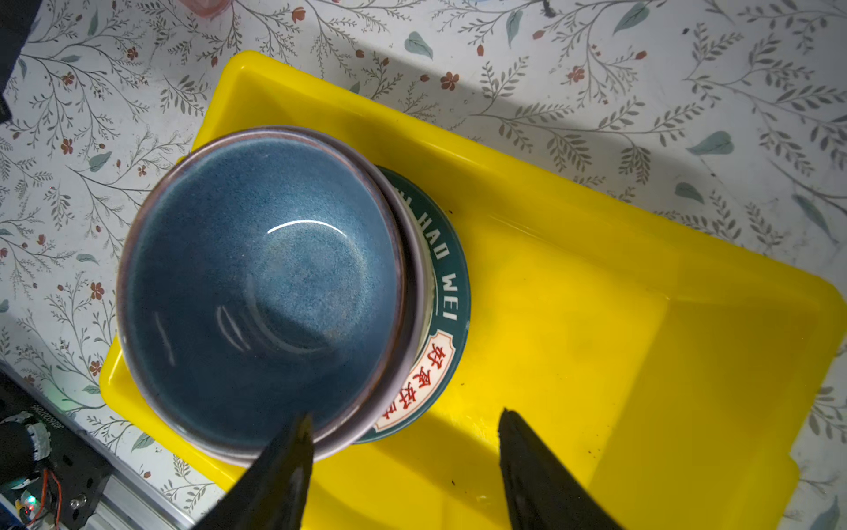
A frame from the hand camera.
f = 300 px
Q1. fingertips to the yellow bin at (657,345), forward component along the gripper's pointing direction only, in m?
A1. 0.109

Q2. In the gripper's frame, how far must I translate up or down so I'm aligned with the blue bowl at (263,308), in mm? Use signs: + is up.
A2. -28

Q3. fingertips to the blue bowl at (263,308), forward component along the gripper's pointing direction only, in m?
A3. 0.100

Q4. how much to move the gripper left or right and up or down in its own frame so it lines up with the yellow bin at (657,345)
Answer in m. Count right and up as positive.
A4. 0.191, -0.068

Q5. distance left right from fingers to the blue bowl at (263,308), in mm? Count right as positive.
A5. -93

